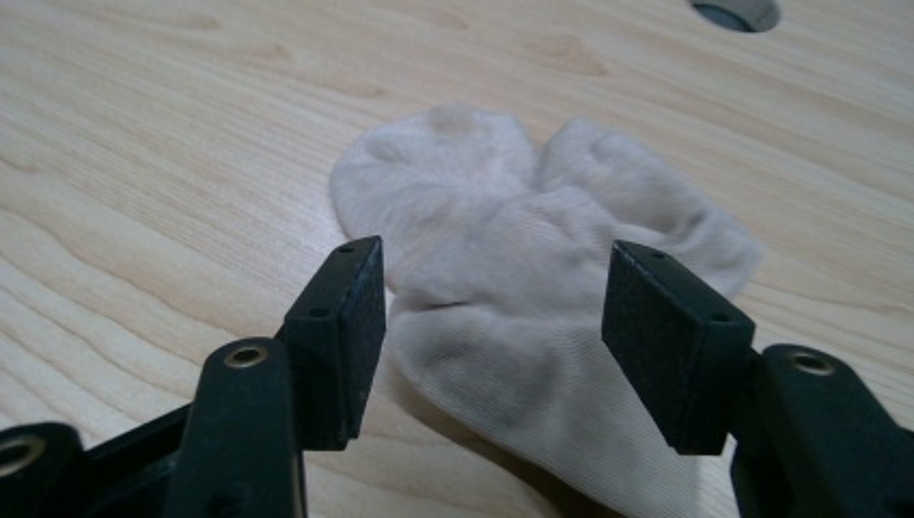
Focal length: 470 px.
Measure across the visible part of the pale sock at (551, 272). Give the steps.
True size ≈ 9.9 cm
Endpoints: (467, 421), (629, 138)
Size in the image = √((629 − 467)² + (421 − 138)²) = 326 px
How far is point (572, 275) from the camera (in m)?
0.124
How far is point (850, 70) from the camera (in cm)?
22.6
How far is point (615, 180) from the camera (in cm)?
14.4
